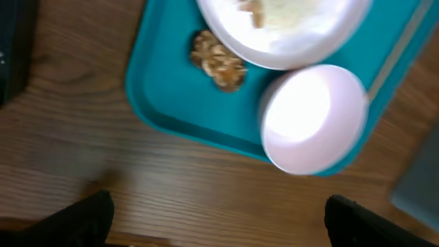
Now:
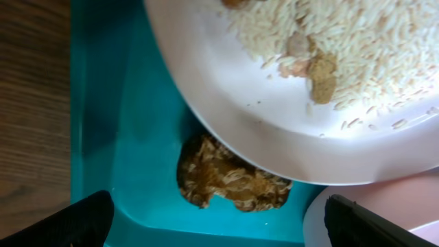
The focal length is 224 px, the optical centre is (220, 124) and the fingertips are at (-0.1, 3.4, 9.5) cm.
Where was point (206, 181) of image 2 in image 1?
[201, 52]
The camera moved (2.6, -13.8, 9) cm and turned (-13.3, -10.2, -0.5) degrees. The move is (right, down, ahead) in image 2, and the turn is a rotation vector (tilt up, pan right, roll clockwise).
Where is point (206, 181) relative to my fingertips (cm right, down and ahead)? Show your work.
Same point in image 1: (201, 52)
Lens distortion: small
Without the rotation = (201, 52) rotated by (13.3, 10.2, 0.5) degrees = (242, -11)
Disparity in y = -11 - 181 = -192 px
Pixels from centre = -11 - 124 = -135 px
Depth = (focal length * move down - pixels from centre * move ahead) / disparity = (224 * (-13.8) - (-135) * 9) / (-192) = (-3091.2 - (-1215)) / (-192) = -1876.2 / (-192) = 9.8 cm
Right of the camera = (x - centre x) * depth / focal length = (206 - 220) * 9.8 / 224 = -0.6 cm
Down from the camera = (y - centre y) * depth / focal length = (181 - 124) * 9.8 / 224 = 2.5 cm
From the fingertips = (right, down, depth) - fingertips = (-0.6, 2.5, 9.8) - (-0.1, 3.4, 9.5) = (-0.5, -0.9, 0.3) cm
If I closed now, would that point be between the fingertips? maybe
